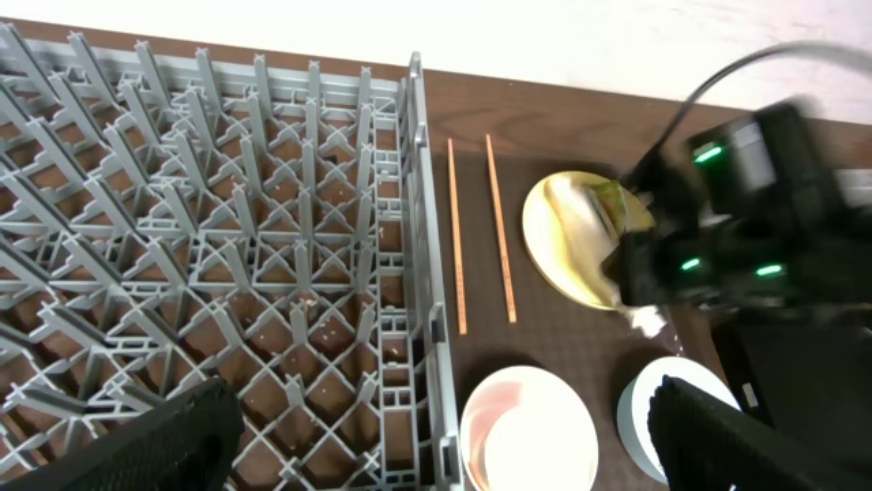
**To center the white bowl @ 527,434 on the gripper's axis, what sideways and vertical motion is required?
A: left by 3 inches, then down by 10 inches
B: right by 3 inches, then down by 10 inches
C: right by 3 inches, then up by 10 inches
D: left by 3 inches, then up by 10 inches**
B

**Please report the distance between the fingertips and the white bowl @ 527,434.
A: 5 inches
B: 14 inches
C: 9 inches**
B

